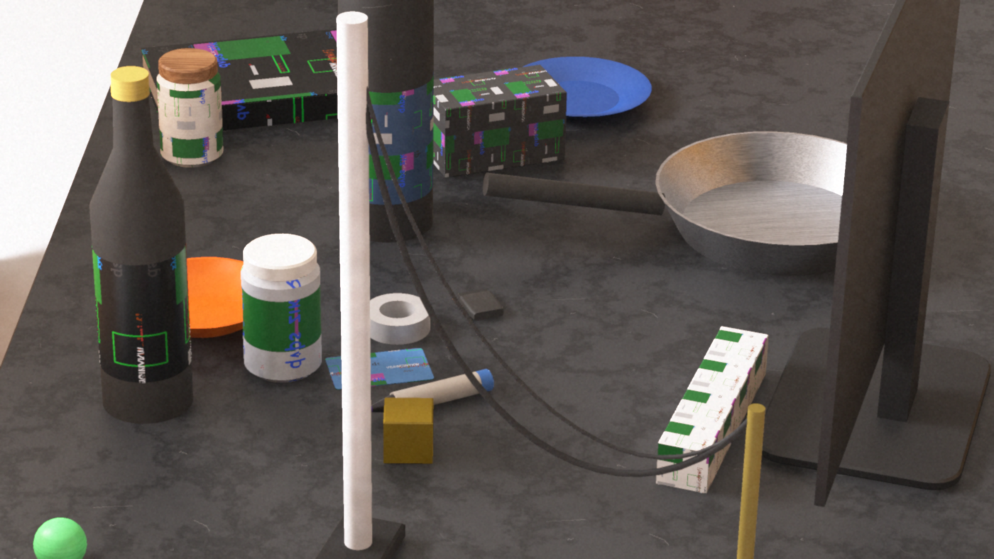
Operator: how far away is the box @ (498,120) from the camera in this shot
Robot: 2.5 metres
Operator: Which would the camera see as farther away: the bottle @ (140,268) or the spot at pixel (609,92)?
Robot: The spot at pixel (609,92)
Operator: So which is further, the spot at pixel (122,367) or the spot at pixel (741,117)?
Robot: The spot at pixel (741,117)
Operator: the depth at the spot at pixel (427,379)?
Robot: 2.2 metres
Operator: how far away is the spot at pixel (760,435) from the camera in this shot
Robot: 1.8 metres
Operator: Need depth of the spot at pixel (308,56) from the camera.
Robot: 2.7 metres
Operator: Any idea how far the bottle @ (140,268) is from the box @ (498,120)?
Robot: 0.6 metres
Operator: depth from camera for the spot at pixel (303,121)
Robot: 2.7 metres
